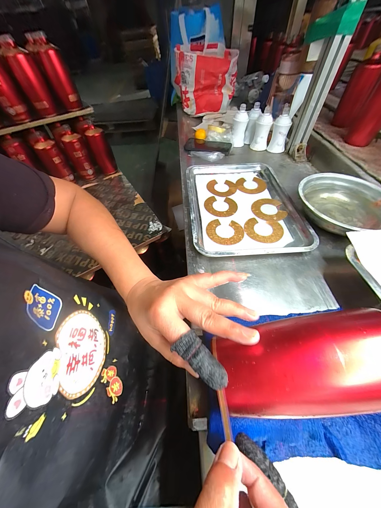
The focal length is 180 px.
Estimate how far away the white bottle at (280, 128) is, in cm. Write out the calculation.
Endpoints: (288, 104), (274, 153)
Actual size ≈ 17.5 cm
Size in the image = √((288 - 274)² + (153 - 104)²) = 51 px
Distance = focal length · actual size / size in the image = 180 · 17.5 / 51 = 61.8 cm
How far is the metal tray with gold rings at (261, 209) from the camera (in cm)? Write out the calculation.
Endpoints: (192, 236), (317, 236)
Actual size ≈ 31.6 cm
Size in the image = 317 - 192 = 125 px
Distance = focal length · actual size / size in the image = 180 · 31.6 / 125 = 45.5 cm
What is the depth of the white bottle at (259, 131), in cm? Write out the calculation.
Endpoints: (268, 105), (256, 151)
Actual size ≈ 16.7 cm
Size in the image = √((268 - 256)² + (151 - 105)²) = 48 px
Distance = focal length · actual size / size in the image = 180 · 16.7 / 48 = 62.6 cm
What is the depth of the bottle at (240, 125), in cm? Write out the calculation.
Endpoints: (243, 103), (235, 147)
Actual size ≈ 16.0 cm
Size in the image = √((243 - 235)² + (147 - 103)²) = 45 px
Distance = focal length · actual size / size in the image = 180 · 16.0 / 45 = 64.0 cm
